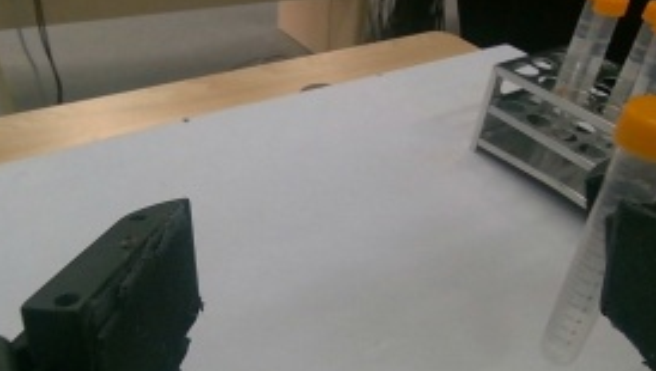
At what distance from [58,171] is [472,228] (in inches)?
11.07

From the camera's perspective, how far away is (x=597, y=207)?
16.3 cm

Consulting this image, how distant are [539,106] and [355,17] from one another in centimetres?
153.1

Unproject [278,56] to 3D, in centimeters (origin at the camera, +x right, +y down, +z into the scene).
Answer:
(-20.0, -53.0, 219.2)

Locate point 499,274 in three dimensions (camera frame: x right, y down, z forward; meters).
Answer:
(0.105, 0.054, 0.311)

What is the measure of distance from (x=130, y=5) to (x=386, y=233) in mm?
1372

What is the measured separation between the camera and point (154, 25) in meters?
2.350

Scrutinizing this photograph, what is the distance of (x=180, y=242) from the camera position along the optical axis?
91mm

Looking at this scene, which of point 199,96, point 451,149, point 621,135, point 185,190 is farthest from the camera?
point 199,96

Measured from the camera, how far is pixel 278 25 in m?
2.445

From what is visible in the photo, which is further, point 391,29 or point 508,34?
point 391,29

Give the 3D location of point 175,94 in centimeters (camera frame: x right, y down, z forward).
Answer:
(-14.1, -8.4, 49.6)

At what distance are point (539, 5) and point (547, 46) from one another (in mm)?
96

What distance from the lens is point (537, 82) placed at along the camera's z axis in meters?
0.366

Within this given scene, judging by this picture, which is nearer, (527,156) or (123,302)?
(123,302)

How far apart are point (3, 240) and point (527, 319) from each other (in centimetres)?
30.1

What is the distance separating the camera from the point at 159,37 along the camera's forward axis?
7.364 ft

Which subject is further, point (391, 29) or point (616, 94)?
point (391, 29)

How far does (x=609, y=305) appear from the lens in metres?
0.098

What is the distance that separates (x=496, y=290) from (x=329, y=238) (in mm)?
106

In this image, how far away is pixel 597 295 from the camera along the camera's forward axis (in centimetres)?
18.0

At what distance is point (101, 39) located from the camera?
218.0 cm

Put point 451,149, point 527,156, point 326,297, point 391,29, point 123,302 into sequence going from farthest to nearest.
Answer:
point 391,29 → point 451,149 → point 527,156 → point 326,297 → point 123,302
